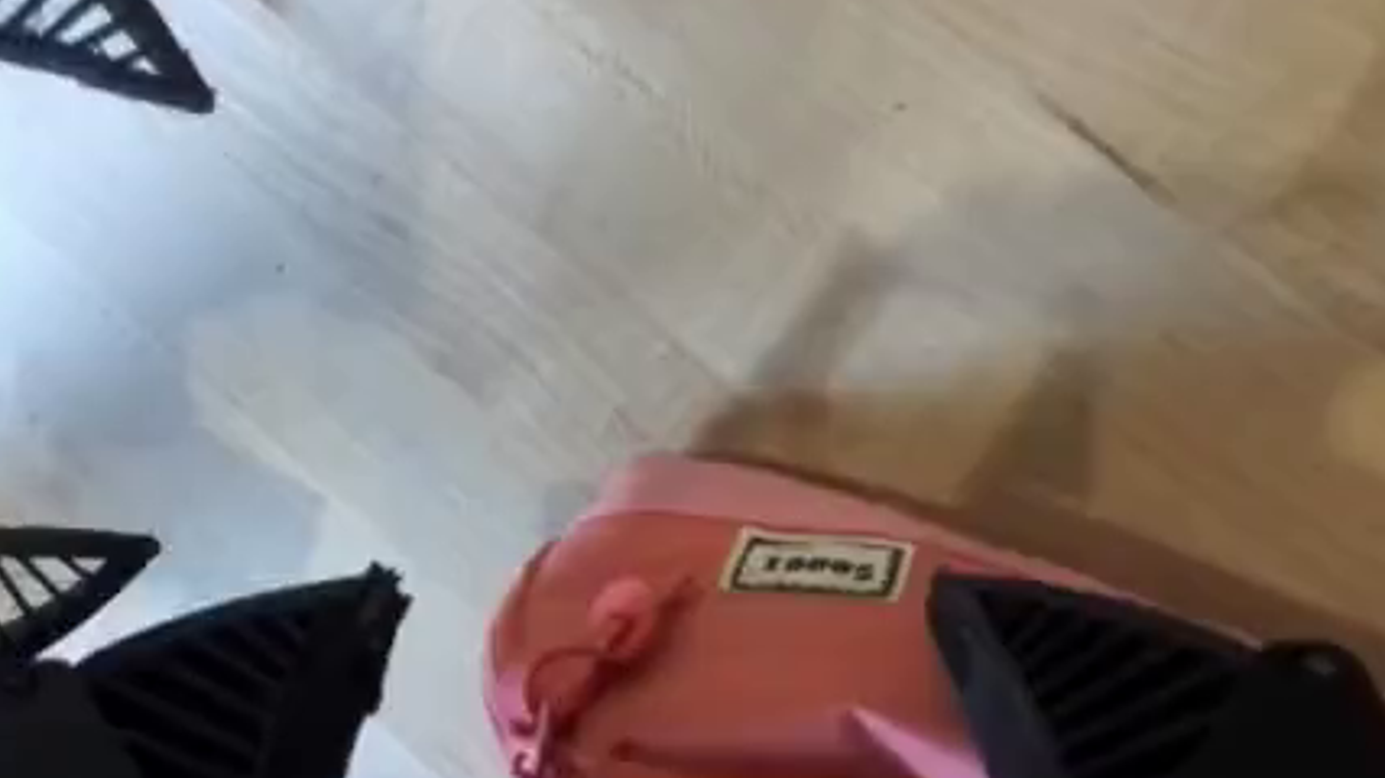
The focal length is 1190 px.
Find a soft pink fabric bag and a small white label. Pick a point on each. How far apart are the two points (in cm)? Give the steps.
Soft pink fabric bag: at (698, 695), depth ≈ 21.9 cm
Small white label: at (851, 565), depth ≈ 23.6 cm
Difference across the image ≈ 3.9 cm
Depth difference = 23.6 - 21.9 = 1.7 cm
Straight-line distance = √(difference across the image² + depth difference²) = √(3.9² + 1.7²) = 4.3 cm
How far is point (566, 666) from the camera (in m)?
0.225
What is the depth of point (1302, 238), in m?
0.243
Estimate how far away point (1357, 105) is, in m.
0.237
